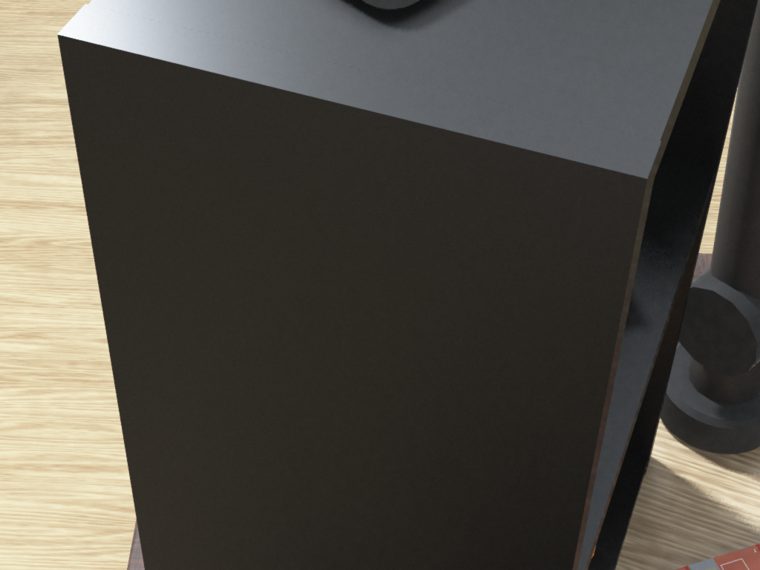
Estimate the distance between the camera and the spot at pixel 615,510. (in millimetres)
965 mm
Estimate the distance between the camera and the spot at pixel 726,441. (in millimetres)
1009 mm
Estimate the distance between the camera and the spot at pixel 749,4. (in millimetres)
742 mm
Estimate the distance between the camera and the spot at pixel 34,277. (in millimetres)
2369 mm
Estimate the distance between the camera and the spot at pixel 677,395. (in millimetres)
1015 mm
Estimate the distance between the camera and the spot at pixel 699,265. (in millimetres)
1162 mm
